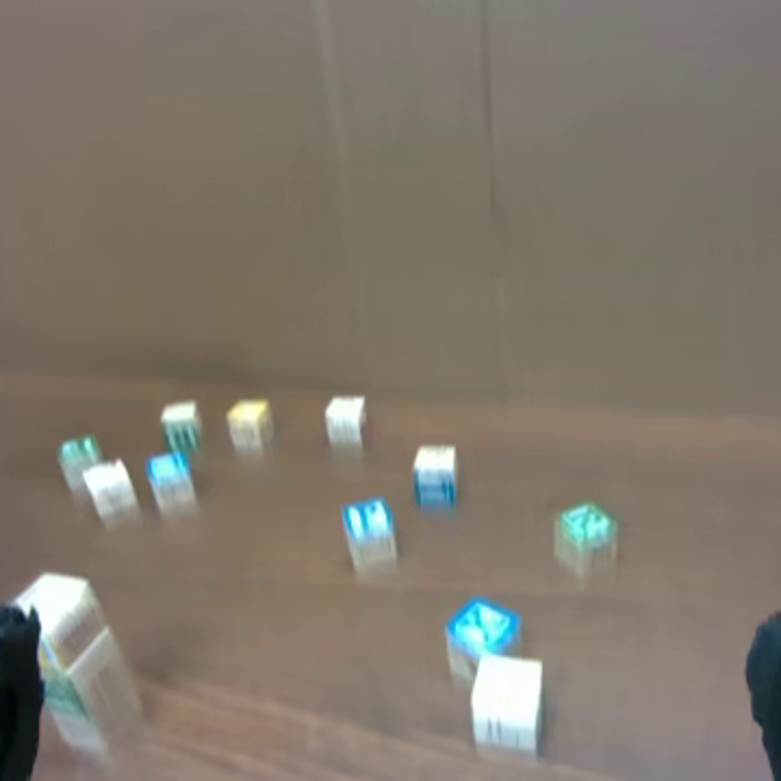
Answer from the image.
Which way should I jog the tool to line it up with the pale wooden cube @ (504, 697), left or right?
right
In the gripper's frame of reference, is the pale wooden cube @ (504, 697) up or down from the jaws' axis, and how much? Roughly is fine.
199 mm down
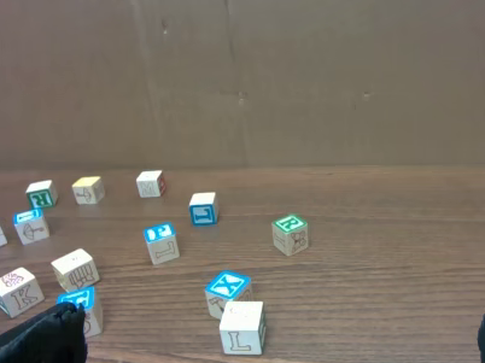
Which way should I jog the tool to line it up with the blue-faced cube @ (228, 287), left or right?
left
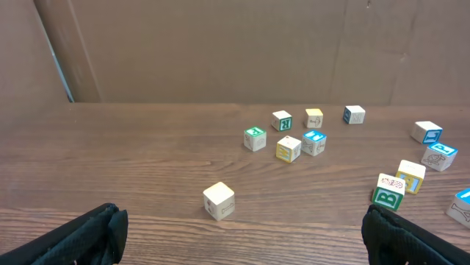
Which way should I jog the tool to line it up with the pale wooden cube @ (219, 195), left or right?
left
